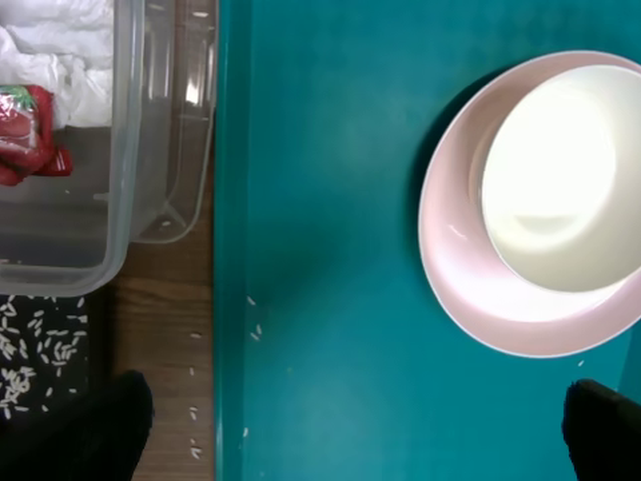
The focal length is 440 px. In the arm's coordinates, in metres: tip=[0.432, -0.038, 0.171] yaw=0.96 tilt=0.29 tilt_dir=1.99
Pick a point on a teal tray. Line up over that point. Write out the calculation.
Teal tray: pixel (330, 201)
Spot straight below the gripper: (313, 238)
Error right in the image ≈ 0.010 m
Error up in the image ≈ 0.023 m
Image right, in the arm's axes = (cos(yaw), sin(yaw)) = (cos(0.96), sin(0.96)) = (0.574, 0.819)
Image up, in the arm's axes = (-sin(yaw), cos(yaw)) = (-0.819, 0.574)
Move = error right * image right + error up * image up = 0.010 * (0.574, 0.819) + 0.023 * (-0.819, 0.574) = (-0.013, 0.021) m
Goal = tip + move = (0.432, -0.038) + (-0.013, 0.021) = (0.419, -0.017) m
Length of the move = sqrt((-0.013)^2 + 0.021^2) = 0.025 m
Lined up before the move (within 0.02 m)? 0.025 >= 0.02, so no
